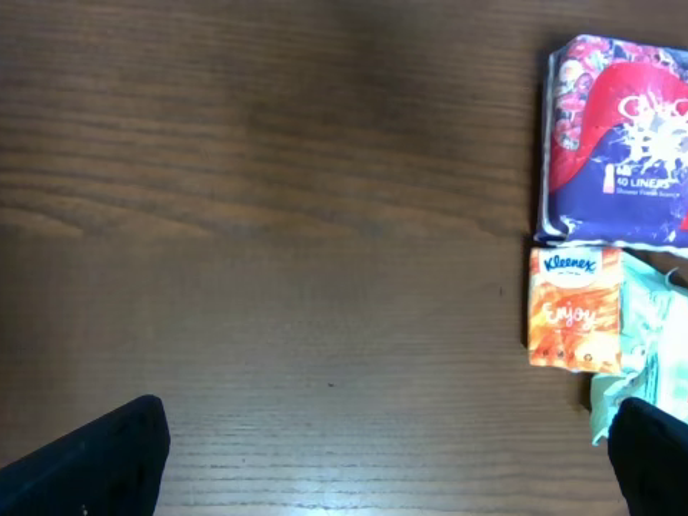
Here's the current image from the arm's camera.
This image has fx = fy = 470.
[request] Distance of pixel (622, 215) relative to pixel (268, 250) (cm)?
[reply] About 21.2 cm apart.
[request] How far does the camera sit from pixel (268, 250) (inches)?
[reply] Close to 11.6 in.
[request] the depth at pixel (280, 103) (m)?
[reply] Roughly 0.303 m from the viewpoint.
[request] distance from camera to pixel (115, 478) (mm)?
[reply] Maybe 83 mm.
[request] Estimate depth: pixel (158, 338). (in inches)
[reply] It's roughly 11.3 in from the lens.
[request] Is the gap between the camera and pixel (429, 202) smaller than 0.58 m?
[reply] yep
